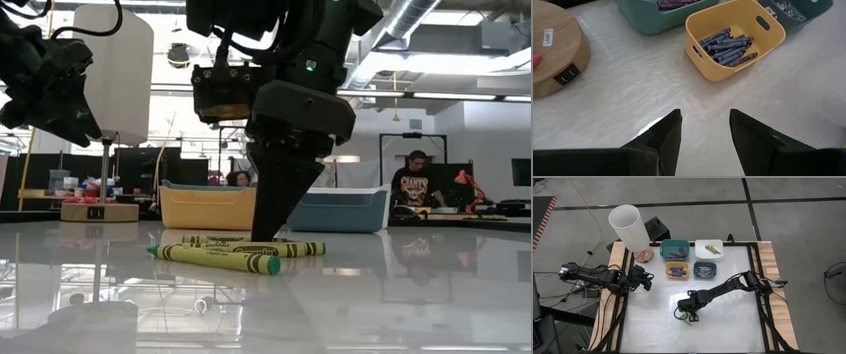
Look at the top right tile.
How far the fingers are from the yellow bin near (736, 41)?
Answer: 22.2 cm from the fingertips.
